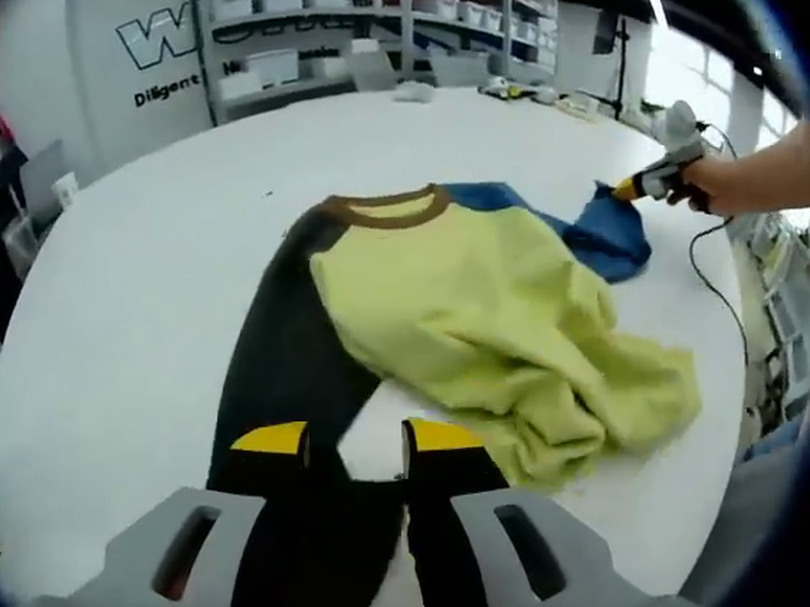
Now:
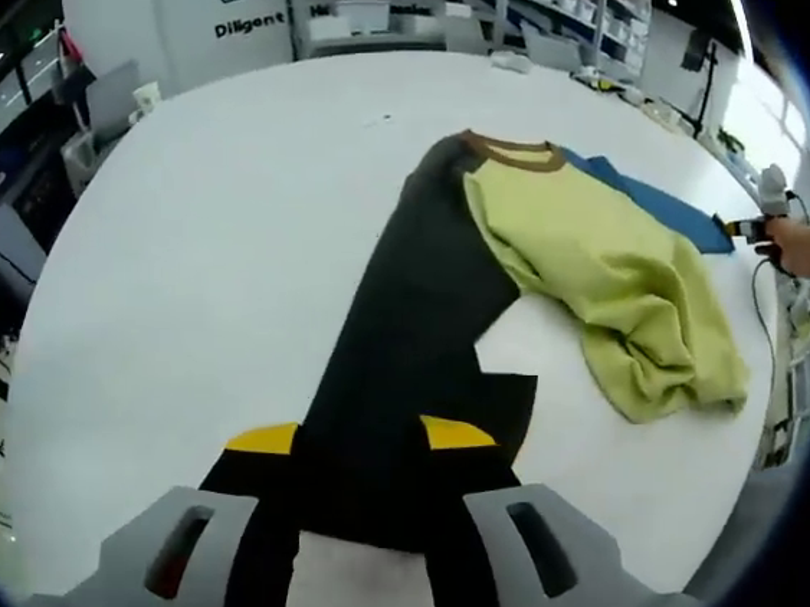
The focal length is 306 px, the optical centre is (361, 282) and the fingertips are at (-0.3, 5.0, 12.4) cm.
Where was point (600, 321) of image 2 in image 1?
[467, 404]
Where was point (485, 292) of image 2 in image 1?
[342, 386]
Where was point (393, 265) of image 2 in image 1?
[249, 369]
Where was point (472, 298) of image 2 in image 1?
[331, 394]
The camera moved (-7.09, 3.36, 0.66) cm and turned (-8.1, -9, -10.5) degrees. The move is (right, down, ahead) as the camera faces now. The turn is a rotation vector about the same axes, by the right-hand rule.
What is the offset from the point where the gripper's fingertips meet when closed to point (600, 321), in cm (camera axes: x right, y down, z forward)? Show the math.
Same point in image 1: (467, 404)
Lens distortion: too large to triangulate
Depth by eye ≈ 14.2 cm
Right of the camera ≈ 14.5 cm
Down from the camera ≈ 2.4 cm
From the fingertips = (right, down, depth) − fingertips = (14.5, 2.4, 14.2) − (-0.3, 5.0, 12.4) = (14.8, -2.6, 1.8) cm
Would the fingertips close on that exact spot? no
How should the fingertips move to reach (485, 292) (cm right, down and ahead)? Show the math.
Same point in image 1: (342, 386)
Lens distortion: too large to triangulate
Depth by eye ≈ 17.4 cm
Right of the camera ≈ 7.5 cm
Down from the camera ≈ 0.6 cm
From the fingertips = (right, down, depth) − fingertips = (7.5, 0.6, 17.4) − (-0.3, 5.0, 12.4) = (7.8, -4.4, 5.0) cm
Would the fingertips close on that exact spot? no
